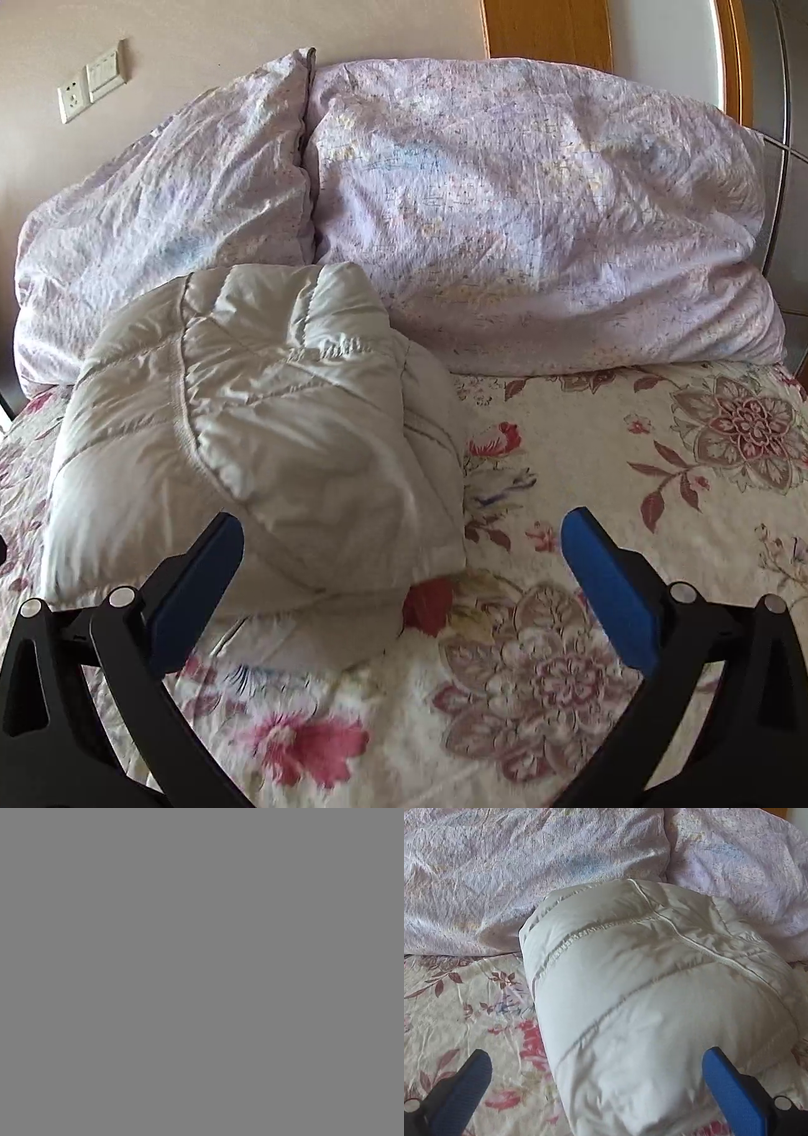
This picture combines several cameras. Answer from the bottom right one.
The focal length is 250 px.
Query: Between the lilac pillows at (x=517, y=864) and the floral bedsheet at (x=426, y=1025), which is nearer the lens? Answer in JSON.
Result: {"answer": "floral bedsheet"}
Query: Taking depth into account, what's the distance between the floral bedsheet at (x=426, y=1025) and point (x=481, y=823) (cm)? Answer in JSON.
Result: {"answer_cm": 33.7}
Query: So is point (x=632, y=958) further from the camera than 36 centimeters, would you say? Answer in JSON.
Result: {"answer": false}
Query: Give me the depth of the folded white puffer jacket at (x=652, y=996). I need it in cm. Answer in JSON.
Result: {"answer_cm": 17.9}
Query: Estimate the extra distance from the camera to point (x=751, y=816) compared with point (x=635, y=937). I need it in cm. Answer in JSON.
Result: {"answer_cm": 15.8}
